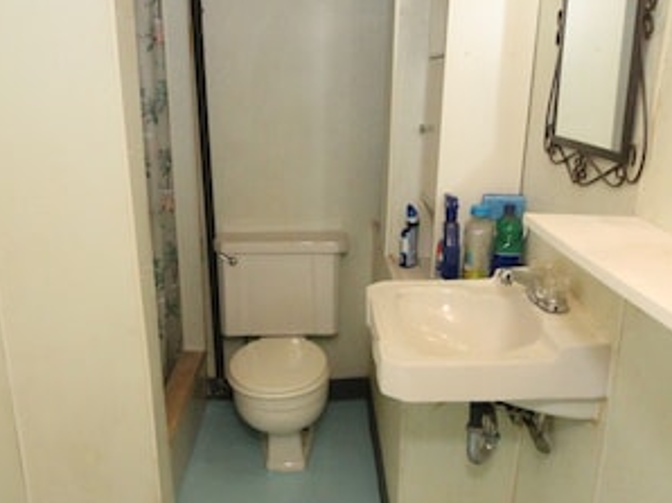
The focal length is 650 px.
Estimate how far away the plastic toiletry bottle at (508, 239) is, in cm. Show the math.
Edge pixels: (512, 202), (506, 268)
Real size ~ 19.1 cm
Size in the image = sqrt((512 - 506)**2 + (268 - 202)**2) = 66 px
Distance from the camera = focal length * real size / size in the image = 650 * 19.1 / 66 = 188.1 cm
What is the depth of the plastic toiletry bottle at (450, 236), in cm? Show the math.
Edge pixels: (451, 193), (448, 279)
Real size ~ 26.0 cm
Size in the image = sqrt((451 - 448)**2 + (279 - 193)**2) = 86 px
Distance from the camera = focal length * real size / size in the image = 650 * 26.0 / 86 = 196.5 cm
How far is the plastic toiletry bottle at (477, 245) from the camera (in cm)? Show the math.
Edge pixels: (479, 203), (474, 279)
Real size ~ 23.0 cm
Size in the image = sqrt((479 - 474)**2 + (279 - 203)**2) = 76 px
Distance from the camera = focal length * real size / size in the image = 650 * 23.0 / 76 = 196.7 cm
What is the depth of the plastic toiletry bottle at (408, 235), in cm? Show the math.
Edge pixels: (411, 202), (406, 269)
Real size ~ 23.5 cm
Size in the image = sqrt((411 - 406)**2 + (269 - 202)**2) = 67 px
Distance from the camera = focal length * real size / size in the image = 650 * 23.5 / 67 = 228.0 cm
